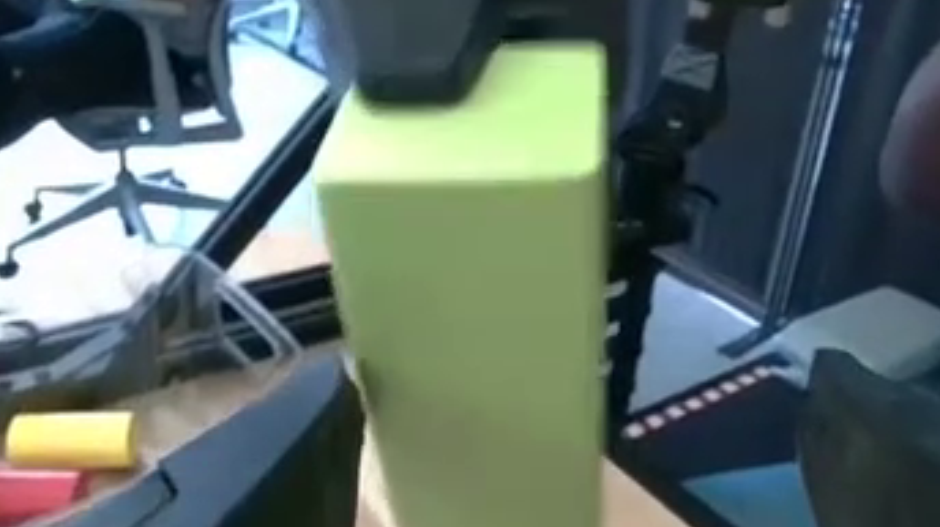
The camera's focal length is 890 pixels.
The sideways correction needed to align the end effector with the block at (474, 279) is 1.2 cm left.
